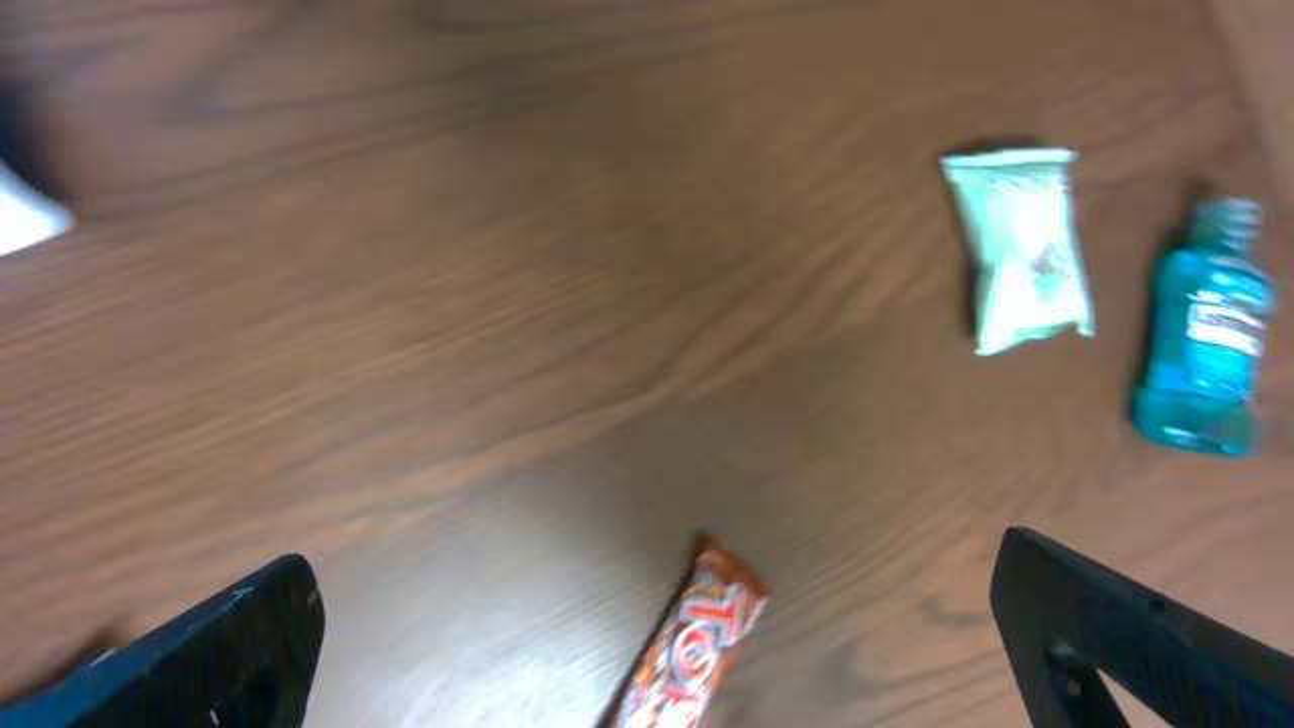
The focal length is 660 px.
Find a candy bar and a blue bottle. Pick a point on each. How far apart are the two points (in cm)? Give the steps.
Candy bar: at (688, 638), depth ~ 37.1 cm
Blue bottle: at (1197, 354), depth ~ 43.4 cm
Gap in the image plane ~ 38.1 cm
Depth gap = 43.4 - 37.1 = 6.3 cm
Total distance = sqrt(gap in the image plane**2 + depth gap**2) = sqrt(38.1**2 + 6.3**2) = 38.6 cm
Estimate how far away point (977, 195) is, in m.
0.428
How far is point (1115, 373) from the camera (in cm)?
45.3
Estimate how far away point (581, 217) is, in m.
0.378
